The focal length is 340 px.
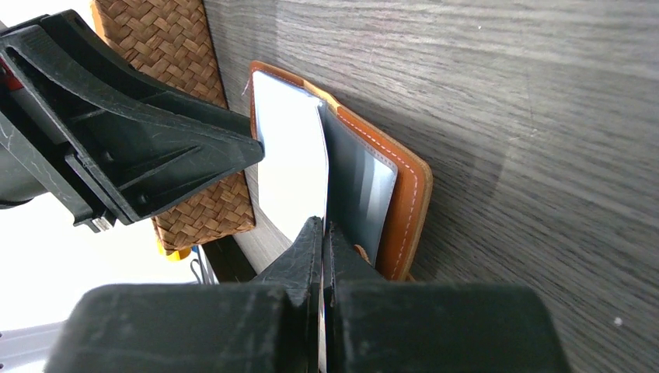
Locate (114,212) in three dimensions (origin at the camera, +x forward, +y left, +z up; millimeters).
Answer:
(182, 119, -14)

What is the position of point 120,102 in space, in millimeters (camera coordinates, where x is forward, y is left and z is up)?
(160, 102, 41)

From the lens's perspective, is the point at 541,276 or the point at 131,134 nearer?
the point at 541,276

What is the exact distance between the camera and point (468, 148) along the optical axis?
0.320 feet

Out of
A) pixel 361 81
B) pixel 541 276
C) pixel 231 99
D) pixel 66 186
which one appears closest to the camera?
pixel 541 276

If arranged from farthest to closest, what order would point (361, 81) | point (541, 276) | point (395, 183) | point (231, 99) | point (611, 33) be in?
point (231, 99) → point (361, 81) → point (395, 183) → point (541, 276) → point (611, 33)

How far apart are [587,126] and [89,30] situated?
0.231m

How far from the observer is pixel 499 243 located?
96 mm

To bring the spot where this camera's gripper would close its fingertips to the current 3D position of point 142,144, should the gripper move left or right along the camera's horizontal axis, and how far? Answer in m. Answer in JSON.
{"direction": "left", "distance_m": 0.099}

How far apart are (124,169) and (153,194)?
0.85 inches

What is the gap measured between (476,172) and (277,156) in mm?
120

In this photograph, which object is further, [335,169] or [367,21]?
[335,169]

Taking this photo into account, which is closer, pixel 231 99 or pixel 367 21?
pixel 367 21

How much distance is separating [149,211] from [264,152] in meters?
0.074

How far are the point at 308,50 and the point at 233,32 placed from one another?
109 mm

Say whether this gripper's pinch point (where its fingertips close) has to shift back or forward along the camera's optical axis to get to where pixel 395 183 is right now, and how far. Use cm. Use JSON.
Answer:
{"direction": "back", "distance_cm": 4.1}

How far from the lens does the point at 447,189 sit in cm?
10.8

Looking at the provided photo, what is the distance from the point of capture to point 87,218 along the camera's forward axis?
17.3cm

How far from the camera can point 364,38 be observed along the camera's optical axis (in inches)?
4.90

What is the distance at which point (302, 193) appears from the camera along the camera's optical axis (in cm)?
17.7

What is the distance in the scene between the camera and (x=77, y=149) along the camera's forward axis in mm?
160

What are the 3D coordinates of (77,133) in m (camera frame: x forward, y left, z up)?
(0.158, 0.121, 0.026)

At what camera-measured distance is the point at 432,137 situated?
108 millimetres

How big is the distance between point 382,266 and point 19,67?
0.545ft

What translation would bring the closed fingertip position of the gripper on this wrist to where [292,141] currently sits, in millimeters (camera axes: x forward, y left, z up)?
(23, 17, 40)

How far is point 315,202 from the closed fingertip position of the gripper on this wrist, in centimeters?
1.9

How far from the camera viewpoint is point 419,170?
102 millimetres
